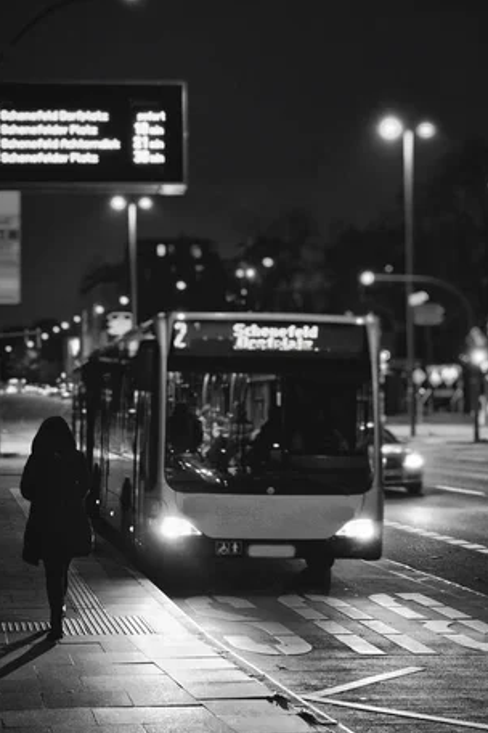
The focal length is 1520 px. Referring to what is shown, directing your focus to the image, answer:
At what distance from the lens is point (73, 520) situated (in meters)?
11.1

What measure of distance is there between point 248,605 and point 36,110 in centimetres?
513

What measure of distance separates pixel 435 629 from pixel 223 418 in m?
3.63

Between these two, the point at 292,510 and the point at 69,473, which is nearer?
the point at 69,473

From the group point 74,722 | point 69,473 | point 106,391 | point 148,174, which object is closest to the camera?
point 74,722

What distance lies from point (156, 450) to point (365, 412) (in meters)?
2.11

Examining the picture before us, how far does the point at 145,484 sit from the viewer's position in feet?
51.3

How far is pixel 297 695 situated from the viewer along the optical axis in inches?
364

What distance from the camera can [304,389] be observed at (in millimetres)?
15108

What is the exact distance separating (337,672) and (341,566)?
721cm

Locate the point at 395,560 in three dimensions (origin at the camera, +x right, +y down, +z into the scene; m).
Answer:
(1.78, 2.27, 17.79)

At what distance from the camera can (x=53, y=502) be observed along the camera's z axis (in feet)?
36.3

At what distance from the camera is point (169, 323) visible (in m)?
15.4

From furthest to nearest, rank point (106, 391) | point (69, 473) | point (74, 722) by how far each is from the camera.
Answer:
1. point (106, 391)
2. point (69, 473)
3. point (74, 722)

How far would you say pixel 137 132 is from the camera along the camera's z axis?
14.6 meters

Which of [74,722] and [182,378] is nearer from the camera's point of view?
[74,722]

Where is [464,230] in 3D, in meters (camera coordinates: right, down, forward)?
(11.36, -6.98, 77.88)

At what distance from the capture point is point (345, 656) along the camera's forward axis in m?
10.9

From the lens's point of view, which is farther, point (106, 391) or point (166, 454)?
point (106, 391)

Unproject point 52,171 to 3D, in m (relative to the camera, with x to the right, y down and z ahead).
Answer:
(-1.84, -1.87, 14.60)

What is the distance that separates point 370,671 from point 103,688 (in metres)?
2.28

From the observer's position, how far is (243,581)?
51.9 ft

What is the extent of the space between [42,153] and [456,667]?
6.70m
